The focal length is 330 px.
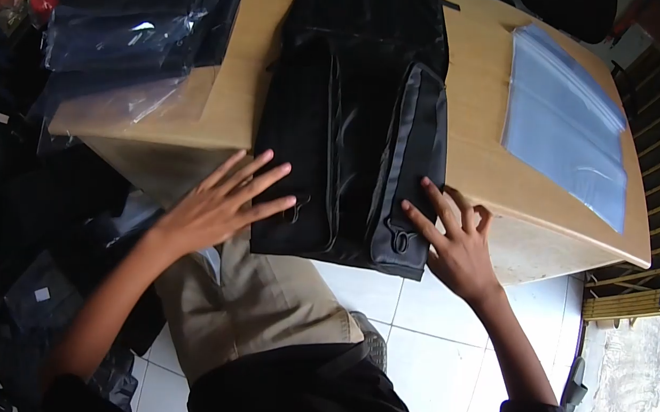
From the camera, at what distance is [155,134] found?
1.407ft

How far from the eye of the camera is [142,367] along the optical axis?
0.995 metres

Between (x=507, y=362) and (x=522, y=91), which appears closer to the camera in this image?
(x=507, y=362)

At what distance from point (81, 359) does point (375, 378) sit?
0.403 m

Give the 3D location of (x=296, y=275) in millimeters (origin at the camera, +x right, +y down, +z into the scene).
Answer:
(-54, 111, 518)

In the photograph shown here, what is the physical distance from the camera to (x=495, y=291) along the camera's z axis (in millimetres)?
395

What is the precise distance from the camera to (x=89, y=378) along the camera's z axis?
10.85 inches

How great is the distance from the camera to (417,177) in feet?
1.361

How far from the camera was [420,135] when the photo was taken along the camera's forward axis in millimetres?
418

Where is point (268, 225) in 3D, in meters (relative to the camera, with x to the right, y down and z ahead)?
(-0.076, 0.024, 0.404)

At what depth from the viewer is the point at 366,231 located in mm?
387

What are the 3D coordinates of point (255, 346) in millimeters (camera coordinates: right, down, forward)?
(-112, 211, 457)

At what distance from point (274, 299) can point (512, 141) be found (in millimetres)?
464

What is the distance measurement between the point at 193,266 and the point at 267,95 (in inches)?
15.50

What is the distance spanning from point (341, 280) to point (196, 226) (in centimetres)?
87.1

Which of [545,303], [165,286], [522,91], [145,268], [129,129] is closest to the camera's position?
[145,268]

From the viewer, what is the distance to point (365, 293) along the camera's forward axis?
115.1 centimetres

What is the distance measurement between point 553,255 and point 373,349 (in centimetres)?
46.1

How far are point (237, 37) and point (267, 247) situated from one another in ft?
1.170

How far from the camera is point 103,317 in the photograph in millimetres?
311

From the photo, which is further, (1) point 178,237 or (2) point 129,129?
(2) point 129,129

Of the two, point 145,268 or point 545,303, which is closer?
point 145,268

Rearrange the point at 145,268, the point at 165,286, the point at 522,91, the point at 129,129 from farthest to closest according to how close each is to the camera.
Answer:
the point at 165,286, the point at 522,91, the point at 129,129, the point at 145,268
